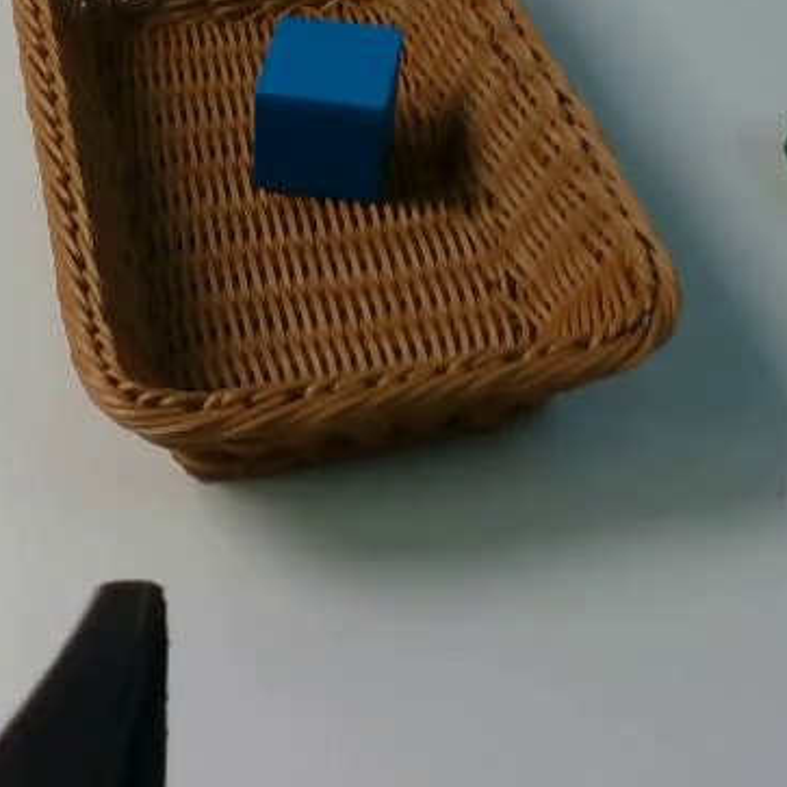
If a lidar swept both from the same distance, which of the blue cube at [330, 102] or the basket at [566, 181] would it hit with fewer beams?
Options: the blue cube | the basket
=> the blue cube
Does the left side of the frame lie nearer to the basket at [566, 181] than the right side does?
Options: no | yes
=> no
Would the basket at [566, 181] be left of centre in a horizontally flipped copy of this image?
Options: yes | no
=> yes
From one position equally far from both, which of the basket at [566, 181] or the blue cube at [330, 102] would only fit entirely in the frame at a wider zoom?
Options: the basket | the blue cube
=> the basket
